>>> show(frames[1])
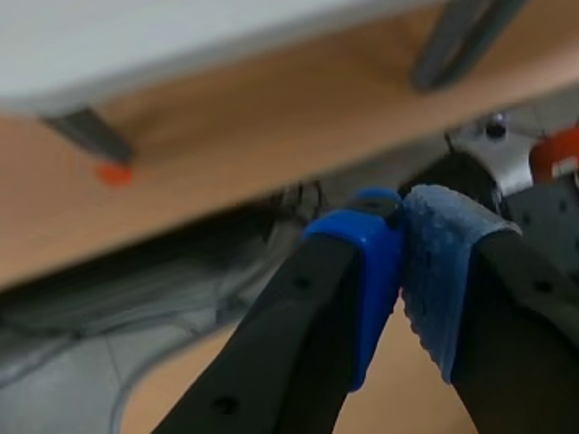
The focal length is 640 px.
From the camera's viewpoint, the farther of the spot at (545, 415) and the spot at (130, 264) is the spot at (130, 264).
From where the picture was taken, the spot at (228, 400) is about 7.2 cm away.
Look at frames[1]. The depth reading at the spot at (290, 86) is 46.6 cm.
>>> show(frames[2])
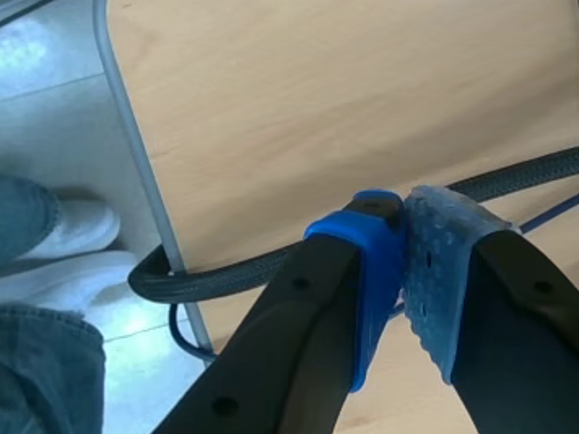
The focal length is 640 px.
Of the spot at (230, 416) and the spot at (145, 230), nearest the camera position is the spot at (230, 416).
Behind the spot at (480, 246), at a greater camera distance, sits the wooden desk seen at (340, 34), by 21.1 cm.
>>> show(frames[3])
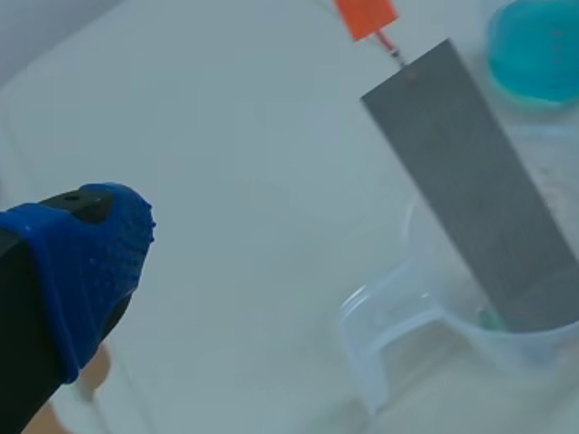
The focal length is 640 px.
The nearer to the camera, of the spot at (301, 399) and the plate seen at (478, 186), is the plate seen at (478, 186).
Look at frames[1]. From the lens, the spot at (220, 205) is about 45.8 cm away.
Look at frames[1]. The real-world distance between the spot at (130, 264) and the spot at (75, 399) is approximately 55.3 cm.
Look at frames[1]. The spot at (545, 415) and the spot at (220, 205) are 38.6 cm apart.
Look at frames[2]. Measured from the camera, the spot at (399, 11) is 30.7 cm away.
